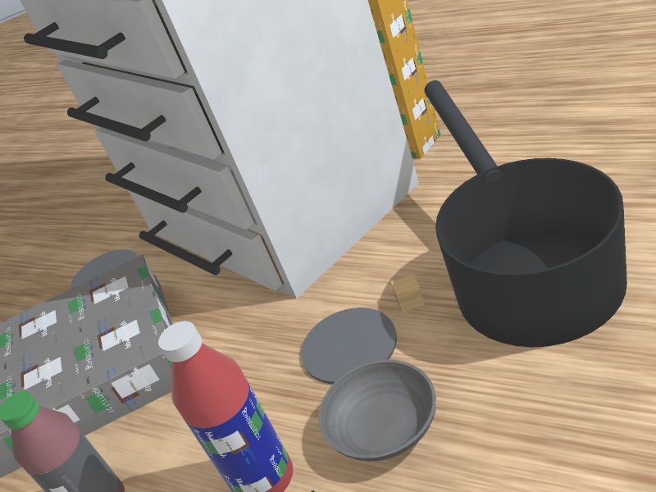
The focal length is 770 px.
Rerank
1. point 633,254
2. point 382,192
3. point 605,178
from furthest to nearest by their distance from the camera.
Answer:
point 382,192, point 633,254, point 605,178

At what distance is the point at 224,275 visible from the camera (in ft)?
3.083

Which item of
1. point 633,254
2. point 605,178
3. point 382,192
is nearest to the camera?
point 605,178

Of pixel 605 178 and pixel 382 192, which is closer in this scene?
pixel 605 178

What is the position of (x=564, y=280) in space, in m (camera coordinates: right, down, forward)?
(0.202, 0.029, 0.654)

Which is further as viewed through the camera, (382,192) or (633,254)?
(382,192)

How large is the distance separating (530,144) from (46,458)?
65.5 cm

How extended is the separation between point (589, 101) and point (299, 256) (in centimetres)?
44.2

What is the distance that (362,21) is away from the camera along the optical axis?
0.820 meters

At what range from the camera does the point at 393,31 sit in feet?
2.972

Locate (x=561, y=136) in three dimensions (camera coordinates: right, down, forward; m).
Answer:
(0.289, -0.136, 0.949)

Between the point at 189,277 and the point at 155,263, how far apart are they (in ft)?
0.240

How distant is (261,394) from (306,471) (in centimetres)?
11.2

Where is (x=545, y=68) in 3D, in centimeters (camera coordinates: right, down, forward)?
(30.8, -25.1, 108.5)

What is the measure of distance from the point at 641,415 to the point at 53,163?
1.064 m

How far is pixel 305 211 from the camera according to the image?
0.837m

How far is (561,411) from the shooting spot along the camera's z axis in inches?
25.54

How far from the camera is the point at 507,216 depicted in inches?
32.01

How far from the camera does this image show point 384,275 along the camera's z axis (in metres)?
0.850

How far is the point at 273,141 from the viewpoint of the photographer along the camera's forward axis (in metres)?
0.779

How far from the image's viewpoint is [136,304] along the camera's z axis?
0.855 meters

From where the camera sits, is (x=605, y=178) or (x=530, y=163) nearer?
(x=605, y=178)

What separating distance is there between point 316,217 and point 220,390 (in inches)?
12.02
